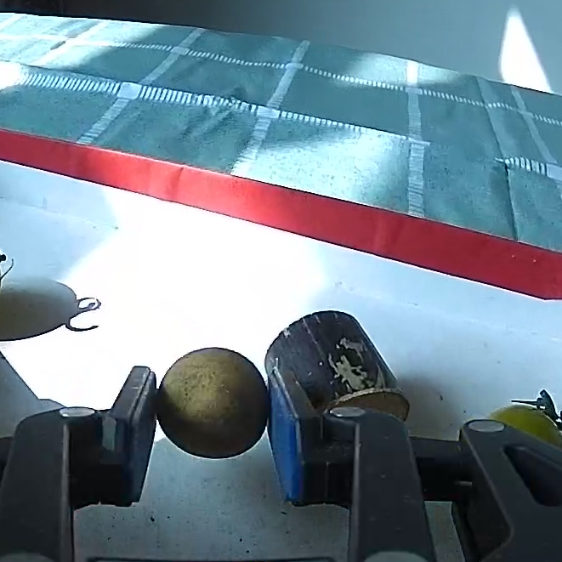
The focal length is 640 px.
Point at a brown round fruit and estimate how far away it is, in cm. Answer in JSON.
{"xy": [214, 394], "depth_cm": 13.3}
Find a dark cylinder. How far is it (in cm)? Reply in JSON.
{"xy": [327, 352], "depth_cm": 17.3}
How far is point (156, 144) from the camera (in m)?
0.343
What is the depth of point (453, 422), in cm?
18.9
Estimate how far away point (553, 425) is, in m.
0.149
